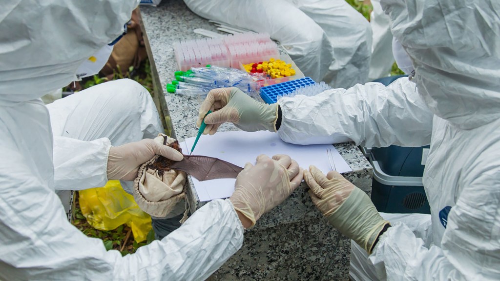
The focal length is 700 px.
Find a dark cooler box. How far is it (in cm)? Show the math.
Pixel: (399, 179)
Edge pixels: (393, 145), (404, 213)
Apparent size = √((404 − 393)² + (213 − 145)²) = 69 px
True size ≈ 15.9 cm
Depth = focal length × true size ÷ apparent size = 700 × 15.9 ÷ 69 = 161.3 cm
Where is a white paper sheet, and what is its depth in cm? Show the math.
Pixel: (249, 152)
Edge pixels: (184, 152), (337, 152)
Apparent size = 337 − 184 = 153 px
True size ≈ 30.3 cm
Depth = focal length × true size ÷ apparent size = 700 × 30.3 ÷ 153 = 138.6 cm
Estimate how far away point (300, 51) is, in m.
1.875
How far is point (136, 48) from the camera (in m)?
2.422
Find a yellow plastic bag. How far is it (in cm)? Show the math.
Pixel: (114, 210)
Edge pixels: (79, 192), (151, 228)
Apparent size = √((151 − 79)² + (228 − 192)²) = 80 px
True size ≈ 20.5 cm
Depth = focal length × true size ÷ apparent size = 700 × 20.5 ÷ 80 = 179.4 cm
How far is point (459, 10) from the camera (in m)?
1.086
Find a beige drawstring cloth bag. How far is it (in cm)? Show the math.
Pixel: (160, 185)
Edge pixels: (158, 216), (162, 133)
Apparent size = √((162 − 158)² + (216 − 133)²) = 83 px
True size ≈ 15.9 cm
Depth = focal length × true size ÷ apparent size = 700 × 15.9 ÷ 83 = 134.1 cm
